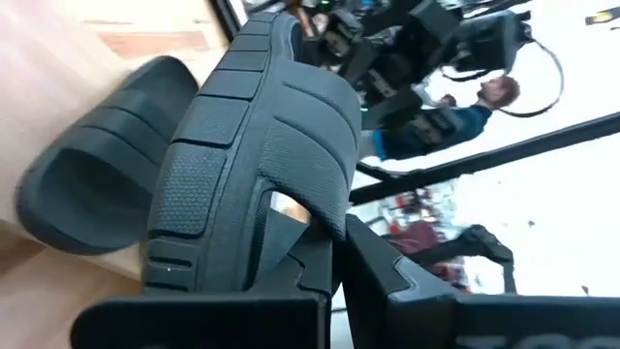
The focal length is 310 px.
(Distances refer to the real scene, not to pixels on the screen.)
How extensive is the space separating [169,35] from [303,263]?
1.752ft

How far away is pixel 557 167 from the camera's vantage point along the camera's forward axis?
2509 millimetres

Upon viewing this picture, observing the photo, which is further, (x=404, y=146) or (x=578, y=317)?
(x=404, y=146)

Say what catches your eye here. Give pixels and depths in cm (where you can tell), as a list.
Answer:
- person (484,97)
- sole (200,173): 8.2 cm

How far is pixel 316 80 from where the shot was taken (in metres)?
0.107

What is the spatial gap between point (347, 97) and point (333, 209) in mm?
44

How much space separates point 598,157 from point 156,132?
3.166 m

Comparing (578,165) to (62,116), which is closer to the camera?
(62,116)

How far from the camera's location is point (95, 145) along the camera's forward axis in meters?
0.219

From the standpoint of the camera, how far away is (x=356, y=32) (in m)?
0.321

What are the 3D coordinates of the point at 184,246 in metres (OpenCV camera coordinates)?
(-0.031, 0.017, 0.076)

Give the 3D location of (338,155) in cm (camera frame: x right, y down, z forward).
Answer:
(0.8, -0.7, 9.7)

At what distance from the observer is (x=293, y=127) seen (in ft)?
0.309

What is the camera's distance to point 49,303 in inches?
9.58

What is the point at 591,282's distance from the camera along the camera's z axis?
2.460m

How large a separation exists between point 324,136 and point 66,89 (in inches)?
10.66

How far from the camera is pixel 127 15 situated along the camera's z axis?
1.363ft

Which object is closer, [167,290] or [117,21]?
[167,290]
